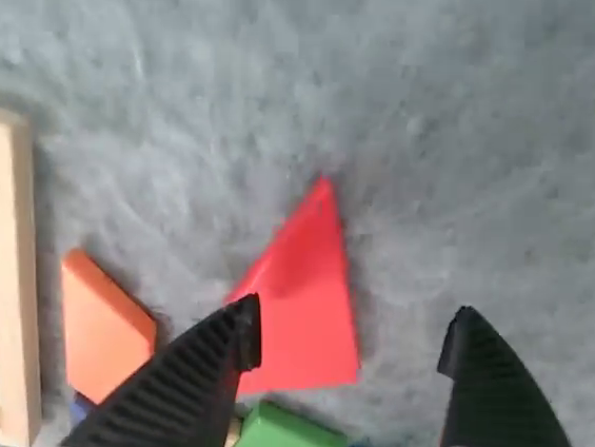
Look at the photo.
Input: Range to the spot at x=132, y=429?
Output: I'd estimate 8.2 centimeters.
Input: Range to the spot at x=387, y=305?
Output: I'd estimate 14.2 centimeters.
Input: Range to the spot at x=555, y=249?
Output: I'd estimate 13.0 centimeters.
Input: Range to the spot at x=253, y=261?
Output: I'd estimate 13.8 centimeters.
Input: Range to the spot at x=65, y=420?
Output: I'd estimate 17.3 centimeters.
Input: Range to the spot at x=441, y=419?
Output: I'd estimate 16.4 centimeters.
